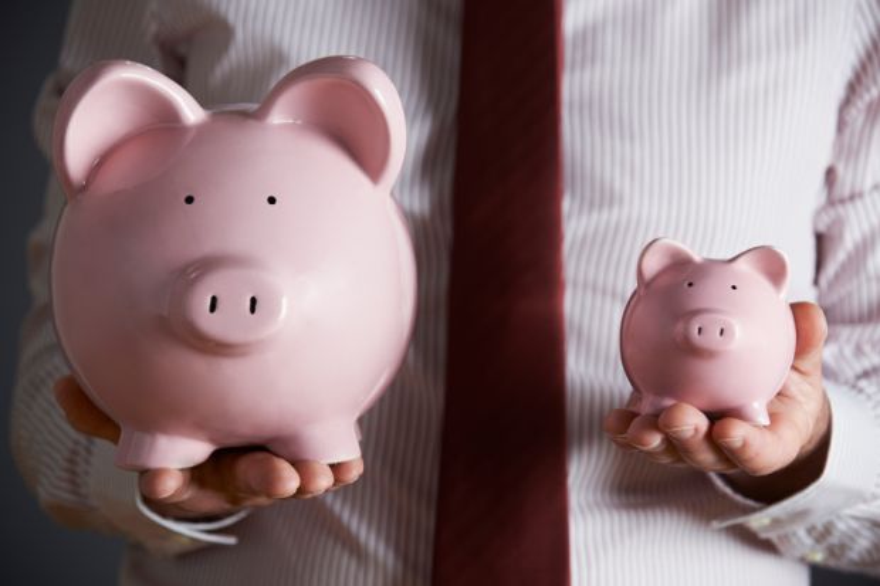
Which has the larger distance to the camera, the spot at pixel (x=318, y=393) or the spot at pixel (x=427, y=0)? the spot at pixel (x=427, y=0)
Which has the larger distance to the camera, the large pink piggy bank seen at (x=233, y=258) or the spot at pixel (x=535, y=27)? the spot at pixel (x=535, y=27)
How far off is the large pink piggy bank seen at (x=233, y=258) from the spot at pixel (x=158, y=361)? In cm, please. approx. 5.2 centimetres
how far away is the spot at pixel (x=535, y=27) from the spot at pixel (x=318, y=393)
In cm, please. approx. 21.5 centimetres
Depth reading at the spot at pixel (x=158, y=361)? In cm, please. approx. 66.4 centimetres
